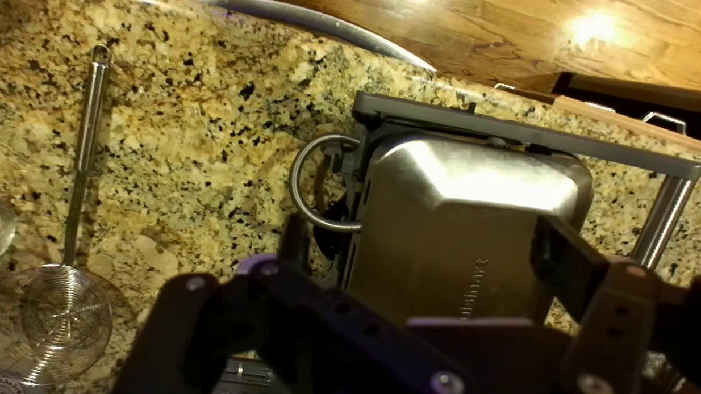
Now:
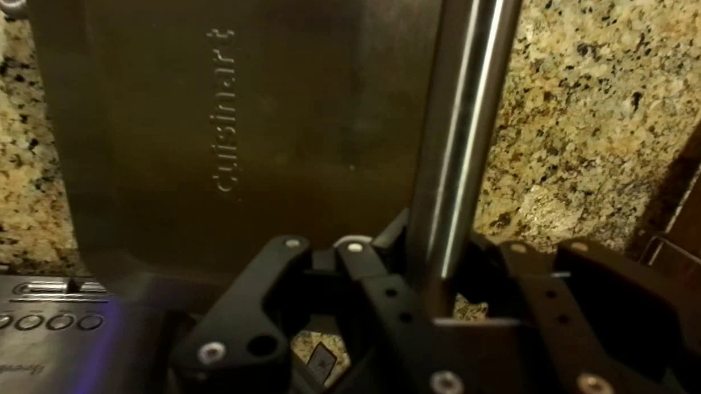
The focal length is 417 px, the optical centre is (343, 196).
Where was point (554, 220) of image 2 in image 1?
hidden
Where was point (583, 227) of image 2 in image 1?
hidden
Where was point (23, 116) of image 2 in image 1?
[234, 244]
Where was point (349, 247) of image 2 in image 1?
on the gripper
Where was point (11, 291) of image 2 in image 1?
hidden
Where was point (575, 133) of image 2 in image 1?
hidden
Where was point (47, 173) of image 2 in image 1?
hidden
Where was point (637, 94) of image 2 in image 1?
[674, 265]
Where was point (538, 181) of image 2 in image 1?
hidden
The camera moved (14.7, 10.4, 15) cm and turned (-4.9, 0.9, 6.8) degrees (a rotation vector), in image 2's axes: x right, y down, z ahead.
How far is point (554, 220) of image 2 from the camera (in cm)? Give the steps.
In image 1: hidden, so can't triangulate
Depth ~ 51.5 cm
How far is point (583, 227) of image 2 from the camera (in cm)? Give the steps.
In image 1: hidden, so can't triangulate
Depth ~ 52.7 cm
